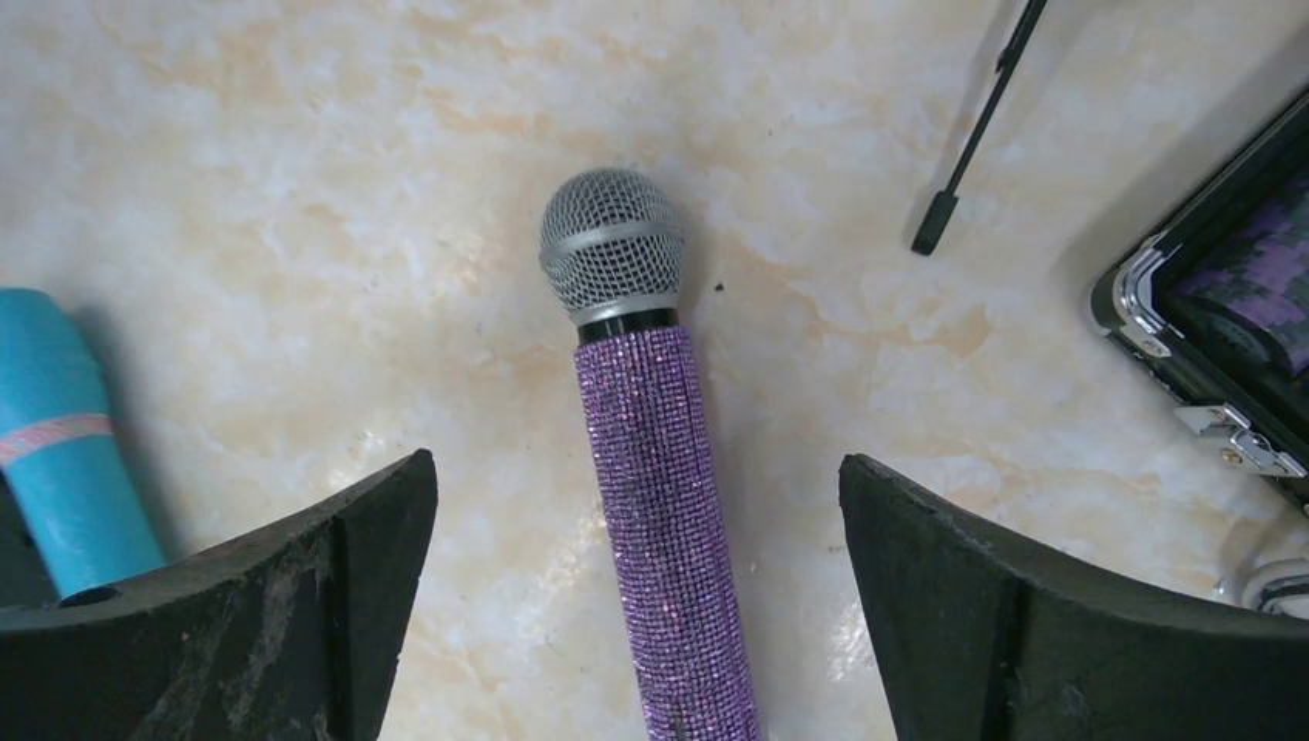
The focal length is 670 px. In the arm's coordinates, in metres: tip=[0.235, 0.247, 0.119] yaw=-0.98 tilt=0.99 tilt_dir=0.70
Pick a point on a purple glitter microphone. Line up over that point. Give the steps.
Purple glitter microphone: pixel (612, 232)
Where the gripper would land: (677, 461)
Offset right in the image ≈ -0.018 m
Offset up in the image ≈ 0.071 m
Image right, in the arm's axes = (cos(yaw), sin(yaw)) = (cos(-0.98), sin(-0.98)) = (0.557, -0.830)
Image up, in the arm's axes = (-sin(yaw), cos(yaw)) = (0.830, 0.557)
Move = offset right × image right + offset up × image up = -0.018 × (0.557, -0.830) + 0.071 × (0.830, 0.557) = (0.049, 0.054) m
New position = tip + move = (0.235, 0.247) + (0.049, 0.054) = (0.284, 0.301) m
Length of the move = √(0.049² + 0.054²) = 0.073 m
Already lined up (within 0.02 m)? 0.073 ≥ 0.02, so no
